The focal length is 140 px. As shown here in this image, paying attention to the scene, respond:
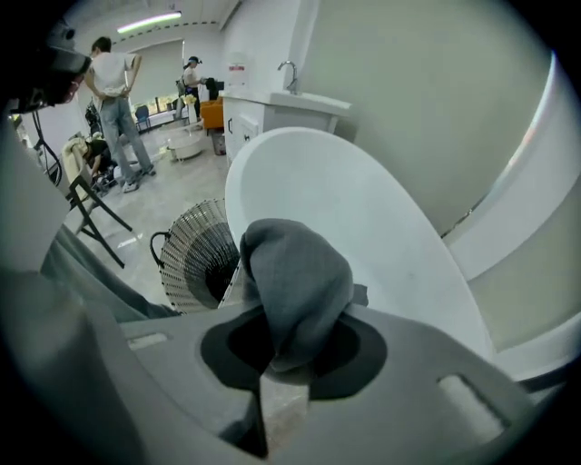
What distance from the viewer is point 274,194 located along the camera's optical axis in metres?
0.446

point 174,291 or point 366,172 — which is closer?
point 174,291

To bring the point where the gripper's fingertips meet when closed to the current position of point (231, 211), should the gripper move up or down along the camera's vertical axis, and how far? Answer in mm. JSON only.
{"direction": "up", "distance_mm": 83}

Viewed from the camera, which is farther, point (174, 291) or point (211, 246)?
point (211, 246)

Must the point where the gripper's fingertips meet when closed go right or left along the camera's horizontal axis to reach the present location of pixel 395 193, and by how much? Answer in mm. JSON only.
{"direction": "right", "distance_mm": 481}

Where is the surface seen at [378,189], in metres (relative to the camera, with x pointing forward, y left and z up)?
(0.593, -0.409, 0.181)

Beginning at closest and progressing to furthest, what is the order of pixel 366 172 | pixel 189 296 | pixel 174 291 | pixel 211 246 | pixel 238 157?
pixel 238 157 → pixel 174 291 → pixel 189 296 → pixel 366 172 → pixel 211 246

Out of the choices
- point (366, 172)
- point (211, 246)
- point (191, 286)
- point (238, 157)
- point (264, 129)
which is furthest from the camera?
point (211, 246)

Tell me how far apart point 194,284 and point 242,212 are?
48.0 centimetres

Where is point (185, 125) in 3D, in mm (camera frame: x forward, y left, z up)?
(1245, 1371, 1288)

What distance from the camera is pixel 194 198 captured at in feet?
3.598

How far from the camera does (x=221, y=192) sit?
3.912ft

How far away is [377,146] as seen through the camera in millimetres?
717

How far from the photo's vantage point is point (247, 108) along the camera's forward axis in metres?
0.567

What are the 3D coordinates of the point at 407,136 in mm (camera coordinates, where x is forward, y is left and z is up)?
(547, -627, 498)

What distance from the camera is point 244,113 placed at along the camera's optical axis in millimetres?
619

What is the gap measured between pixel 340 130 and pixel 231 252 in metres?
1.122

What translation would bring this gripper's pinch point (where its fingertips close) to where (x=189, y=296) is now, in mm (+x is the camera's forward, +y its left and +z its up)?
(295, 373, -201)

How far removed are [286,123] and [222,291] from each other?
36.08 inches

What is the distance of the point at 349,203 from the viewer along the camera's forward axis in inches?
26.76

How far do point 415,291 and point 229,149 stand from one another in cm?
180.0

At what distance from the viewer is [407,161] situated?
0.606m

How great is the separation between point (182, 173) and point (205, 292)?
1.508 meters

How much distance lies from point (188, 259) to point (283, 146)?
23.94 inches

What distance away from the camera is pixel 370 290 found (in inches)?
27.15

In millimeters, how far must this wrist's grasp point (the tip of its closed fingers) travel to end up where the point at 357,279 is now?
769

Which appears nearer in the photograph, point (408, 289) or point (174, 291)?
point (174, 291)
